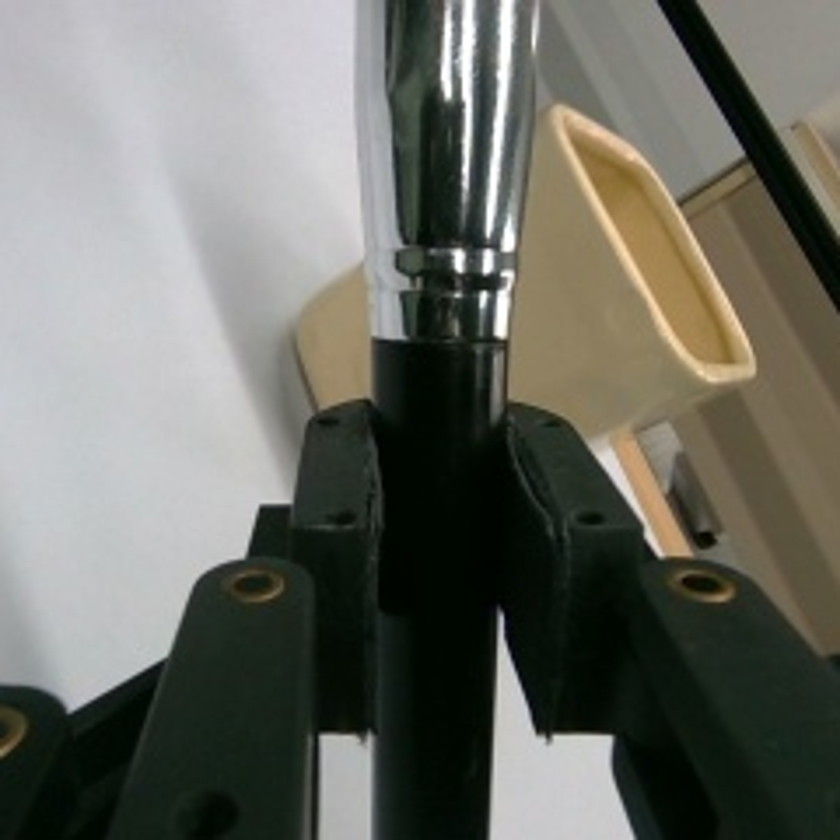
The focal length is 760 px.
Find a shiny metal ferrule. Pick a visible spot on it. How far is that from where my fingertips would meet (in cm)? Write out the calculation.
Where the fingertips would meet: at (429, 463), depth ≈ 11.2 cm
Shiny metal ferrule: at (446, 61), depth ≈ 7.2 cm
Ahead = object depth − fingertip depth = 7.2 − 11.2 = -4.0 cm
Right of the fingertips ≈ -0.2 cm
Down from the fingertips ≈ -4.0 cm
Total distance = √(ahead² + right² + down²) = √((-4.0)² + (-0.2)² + (-4.0)²) = 5.7 cm
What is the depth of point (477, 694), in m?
0.084
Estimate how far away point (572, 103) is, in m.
1.447
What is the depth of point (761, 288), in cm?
129.7
